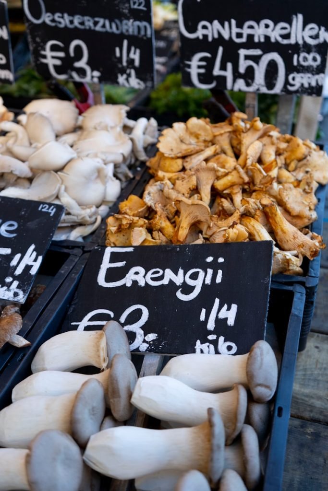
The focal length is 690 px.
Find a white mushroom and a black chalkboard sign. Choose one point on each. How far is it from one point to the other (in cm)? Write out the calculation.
White mushroom: pixel (73, 383), depth ~ 63.4 cm
Black chalkboard sign: pixel (178, 295), depth ~ 70.7 cm
Offset across the image ~ 12.3 cm
Depth offset = 70.7 - 63.4 = 7.3 cm
Distance = sqrt(offset across the image**2 + depth offset**2) = sqrt(12.3**2 + 7.3**2) = 14.3 cm
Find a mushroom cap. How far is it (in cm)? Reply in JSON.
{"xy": [215, 447], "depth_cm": 53.4}
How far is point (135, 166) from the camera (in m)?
0.994
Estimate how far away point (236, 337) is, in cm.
66.5
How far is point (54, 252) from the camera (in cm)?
81.2
